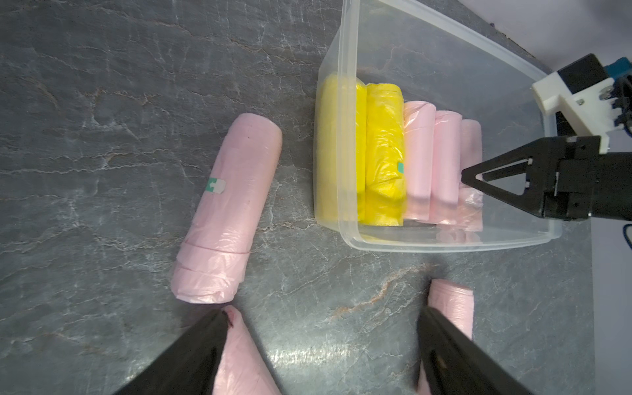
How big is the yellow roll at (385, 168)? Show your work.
Actual size ≈ 13.8 cm
Opposite edges: (383, 225), (388, 84)
Size in pixels = √((388 - 383)² + (225 - 84)²) = 141 px
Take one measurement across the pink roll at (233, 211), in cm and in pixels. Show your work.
Actual size ≈ 4.6 cm
Opposite edges: (200, 201), (259, 219)
Size in pixels = √((259 - 200)² + (219 - 201)²) = 62 px
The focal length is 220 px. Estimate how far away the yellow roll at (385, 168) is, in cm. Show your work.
Depth = focal length × actual size / size in pixels = 220 × 13.8 / 141 = 21.5 cm
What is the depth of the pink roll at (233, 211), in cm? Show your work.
Depth = focal length × actual size / size in pixels = 220 × 4.6 / 62 = 16.3 cm
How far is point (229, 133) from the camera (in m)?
0.183
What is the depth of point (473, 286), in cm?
34.3
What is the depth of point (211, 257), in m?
0.158
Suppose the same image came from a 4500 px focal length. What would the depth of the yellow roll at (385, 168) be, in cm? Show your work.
Depth = focal length × actual size / size in pixels = 4500 × 13.8 / 141 = 440.4 cm
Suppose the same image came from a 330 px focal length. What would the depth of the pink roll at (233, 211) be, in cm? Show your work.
Depth = focal length × actual size / size in pixels = 330 × 4.6 / 62 = 24.5 cm
